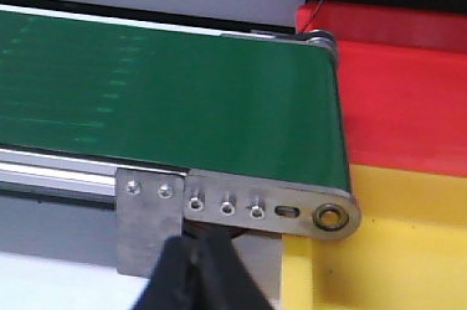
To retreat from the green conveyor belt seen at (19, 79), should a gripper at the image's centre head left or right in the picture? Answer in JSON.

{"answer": "right"}

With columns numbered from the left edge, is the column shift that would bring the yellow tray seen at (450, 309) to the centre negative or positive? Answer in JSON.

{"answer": "negative"}

